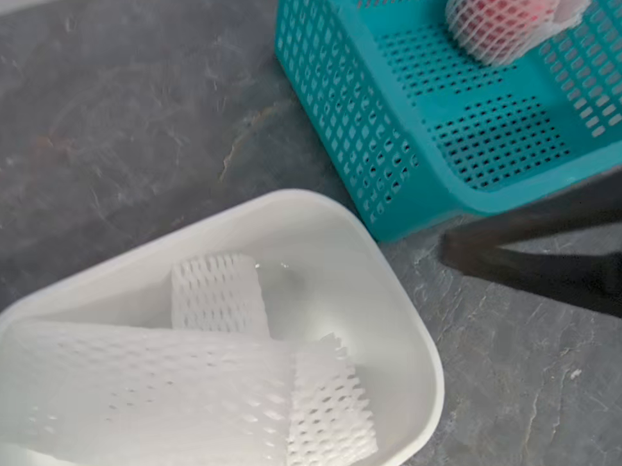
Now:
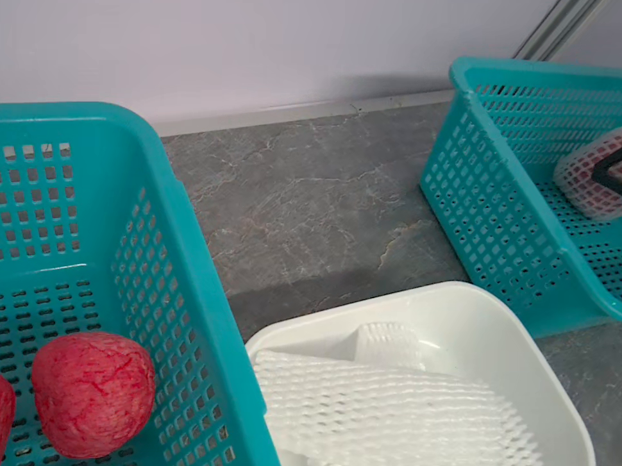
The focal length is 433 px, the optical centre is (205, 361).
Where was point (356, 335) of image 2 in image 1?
[169, 279]
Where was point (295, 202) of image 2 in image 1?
[108, 104]
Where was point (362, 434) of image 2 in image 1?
[131, 429]
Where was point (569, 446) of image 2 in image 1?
[419, 372]
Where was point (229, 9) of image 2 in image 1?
out of view
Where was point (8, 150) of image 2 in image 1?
out of view
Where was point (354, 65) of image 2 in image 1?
out of view
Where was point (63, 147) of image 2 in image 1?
out of view
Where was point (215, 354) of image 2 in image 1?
out of view
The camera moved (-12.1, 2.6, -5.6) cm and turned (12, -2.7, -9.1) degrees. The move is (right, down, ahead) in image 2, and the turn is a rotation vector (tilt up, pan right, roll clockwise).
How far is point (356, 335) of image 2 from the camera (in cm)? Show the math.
In image 1: (169, 279)
Lens distortion: small
Without the rotation = (169, 279) rotated by (-12, 2.7, 9.1) degrees = (196, 367)
Shift in x = 196 - 356 = -160 px
Pixels from centre = 196 - 205 = -9 px
Depth = (focal length × move right - pixels from centre × move ahead) / shift = (433 × (-12.1) - (-9) × (-5.6)) / (-160) = (-5239.3 - 50.4) / (-160) = -5289.7 / (-160) = 33.1 cm
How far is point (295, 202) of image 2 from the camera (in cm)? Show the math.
In image 1: (108, 104)
Lens distortion: small, but non-square pixels can throw off triangulation
Depth by eye ≈ 42.1 cm
